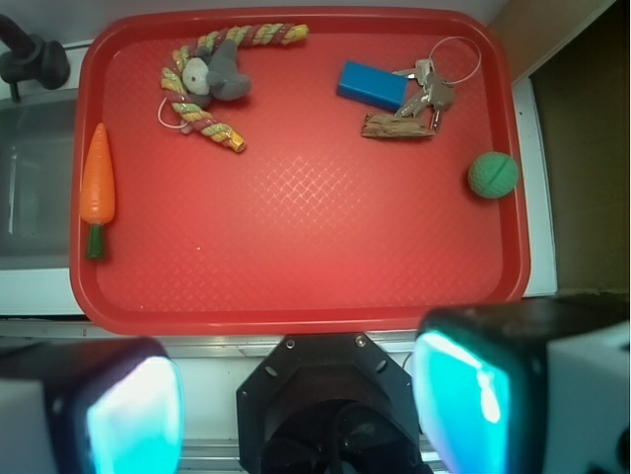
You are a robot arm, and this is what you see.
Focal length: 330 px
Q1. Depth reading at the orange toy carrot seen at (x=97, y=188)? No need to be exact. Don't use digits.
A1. twenty-eight centimetres

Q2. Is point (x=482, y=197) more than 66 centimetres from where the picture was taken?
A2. no

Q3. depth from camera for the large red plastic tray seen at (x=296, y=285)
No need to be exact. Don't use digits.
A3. thirty centimetres

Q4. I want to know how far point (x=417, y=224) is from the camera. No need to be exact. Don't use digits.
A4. thirty centimetres

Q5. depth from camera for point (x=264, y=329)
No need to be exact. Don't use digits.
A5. twenty-eight centimetres

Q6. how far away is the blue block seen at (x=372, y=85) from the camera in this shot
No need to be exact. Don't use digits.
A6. thirty centimetres

